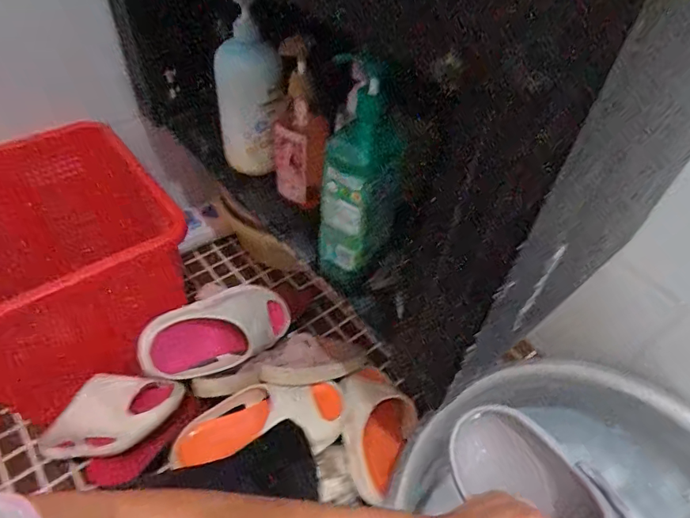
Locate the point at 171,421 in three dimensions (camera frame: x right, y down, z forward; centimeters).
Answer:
(-26.7, 25.0, 72.1)

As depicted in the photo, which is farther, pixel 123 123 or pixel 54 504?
pixel 123 123

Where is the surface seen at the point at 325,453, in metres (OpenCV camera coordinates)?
(-0.030, 0.305, 0.736)

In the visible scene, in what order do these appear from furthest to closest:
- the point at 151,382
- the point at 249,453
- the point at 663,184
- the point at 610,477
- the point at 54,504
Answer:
1. the point at 610,477
2. the point at 151,382
3. the point at 663,184
4. the point at 249,453
5. the point at 54,504

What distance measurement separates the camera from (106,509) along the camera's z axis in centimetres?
28.6

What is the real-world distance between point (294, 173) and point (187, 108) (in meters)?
0.200

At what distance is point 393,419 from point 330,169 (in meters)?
0.426

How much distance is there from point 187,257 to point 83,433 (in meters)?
0.512

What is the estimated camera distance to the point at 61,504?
0.279m

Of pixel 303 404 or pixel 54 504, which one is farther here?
pixel 303 404

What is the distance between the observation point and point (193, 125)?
78.5 cm

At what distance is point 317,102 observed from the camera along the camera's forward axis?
607 millimetres

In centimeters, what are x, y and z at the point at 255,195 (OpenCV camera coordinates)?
(-15.1, -10.7, 79.0)

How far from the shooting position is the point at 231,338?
0.792 meters

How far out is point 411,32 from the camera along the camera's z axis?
0.443 metres

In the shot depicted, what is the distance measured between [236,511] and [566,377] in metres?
0.681

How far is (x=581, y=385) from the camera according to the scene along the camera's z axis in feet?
2.658

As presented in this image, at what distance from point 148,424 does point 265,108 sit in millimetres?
494

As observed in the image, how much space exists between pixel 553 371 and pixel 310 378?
41.6cm

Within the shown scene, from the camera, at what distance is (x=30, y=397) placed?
2.565 feet

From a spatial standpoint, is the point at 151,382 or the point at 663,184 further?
the point at 151,382

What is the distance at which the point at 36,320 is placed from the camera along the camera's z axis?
704mm

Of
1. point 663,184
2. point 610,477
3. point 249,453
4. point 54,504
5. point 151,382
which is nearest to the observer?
point 54,504
